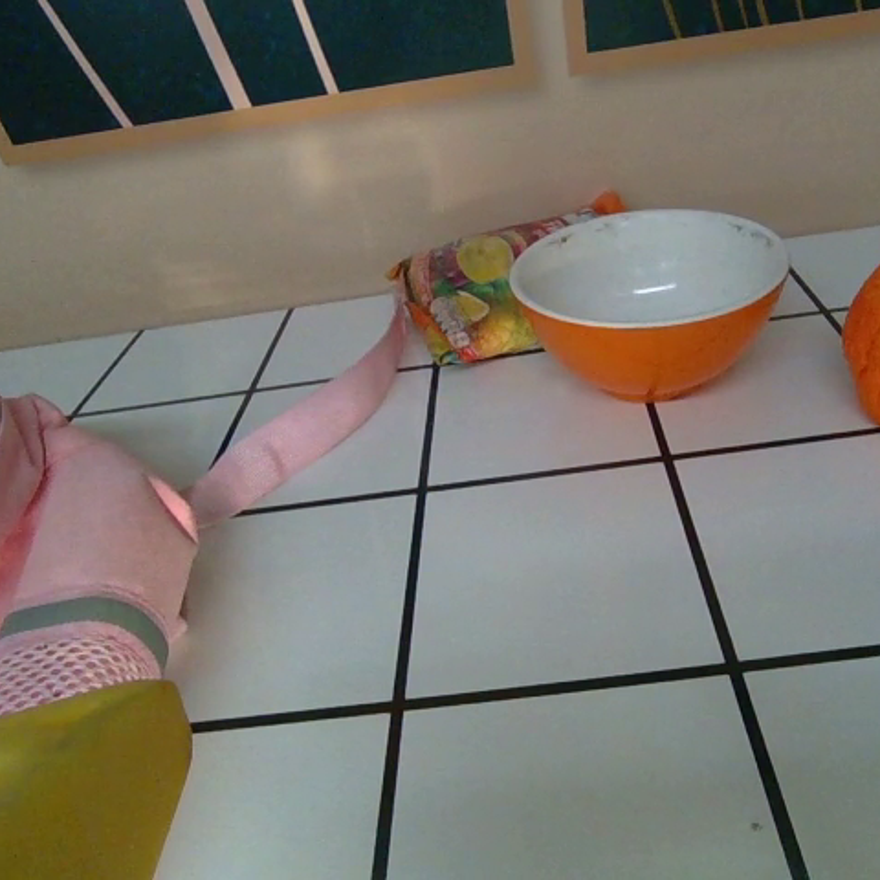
<question>Seen from the wrist camera, is moving the snack packet at (468,294) toward the orange bowl at (651,294) a move to the right or to the left?
A. right
B. left</question>
<answer>A. right</answer>
<question>Quick check: is the orange bowl at (651,294) narrow enough for fingers that open to 0.2 metres?
A. Yes
B. No</question>
<answer>A. Yes</answer>
